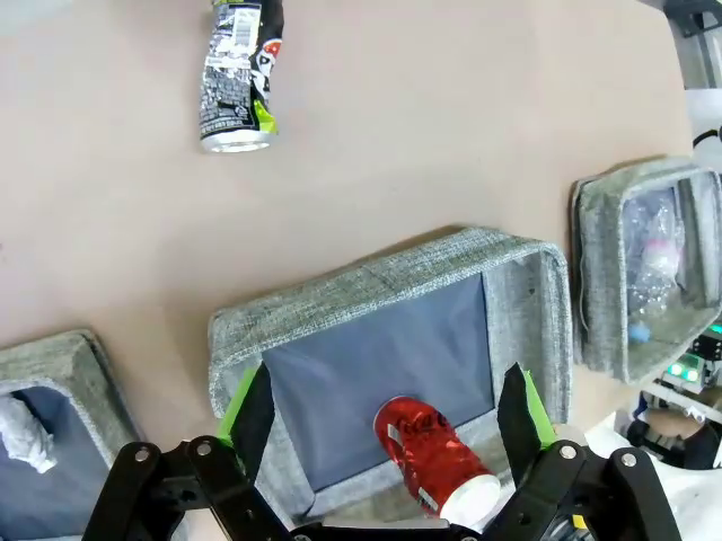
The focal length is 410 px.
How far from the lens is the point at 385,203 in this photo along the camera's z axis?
0.344 metres

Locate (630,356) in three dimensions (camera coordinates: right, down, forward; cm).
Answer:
(32.8, 10.2, 43.2)

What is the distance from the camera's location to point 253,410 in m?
0.121

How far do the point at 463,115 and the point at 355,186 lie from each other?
0.129 m

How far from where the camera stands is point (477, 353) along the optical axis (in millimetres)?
396

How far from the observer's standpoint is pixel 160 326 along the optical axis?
285 mm

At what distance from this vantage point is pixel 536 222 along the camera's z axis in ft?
1.396

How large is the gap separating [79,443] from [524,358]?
0.415m

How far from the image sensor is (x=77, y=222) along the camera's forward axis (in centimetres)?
24.2

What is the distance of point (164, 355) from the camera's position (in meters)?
0.290

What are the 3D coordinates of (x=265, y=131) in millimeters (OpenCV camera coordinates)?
(-68, -96, 256)

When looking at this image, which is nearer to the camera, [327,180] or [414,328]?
[327,180]

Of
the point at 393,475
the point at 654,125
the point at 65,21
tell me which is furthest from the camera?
the point at 654,125

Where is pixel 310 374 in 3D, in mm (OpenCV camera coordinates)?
(-47, 83, 334)

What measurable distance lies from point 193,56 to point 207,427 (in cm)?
29.8

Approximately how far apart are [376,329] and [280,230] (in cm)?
11.5

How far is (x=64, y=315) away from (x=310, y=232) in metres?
0.207

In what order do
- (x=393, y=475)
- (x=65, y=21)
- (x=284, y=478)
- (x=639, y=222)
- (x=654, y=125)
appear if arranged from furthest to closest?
(x=654, y=125)
(x=639, y=222)
(x=393, y=475)
(x=284, y=478)
(x=65, y=21)

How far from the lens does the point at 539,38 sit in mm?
379

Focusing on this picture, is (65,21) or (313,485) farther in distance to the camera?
(313,485)

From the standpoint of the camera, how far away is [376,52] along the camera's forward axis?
0.309 metres

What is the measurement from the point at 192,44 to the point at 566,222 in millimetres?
431

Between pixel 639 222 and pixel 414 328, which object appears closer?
pixel 414 328
